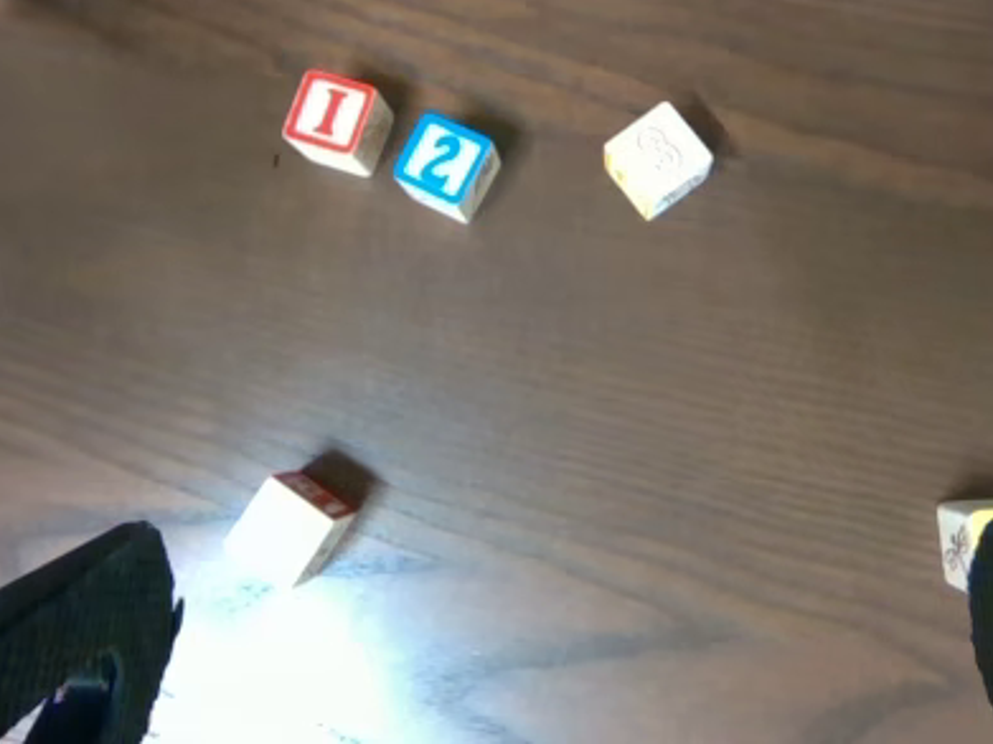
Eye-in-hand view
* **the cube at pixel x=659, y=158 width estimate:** 3.5cm.
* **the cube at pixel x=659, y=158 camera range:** 31.2cm.
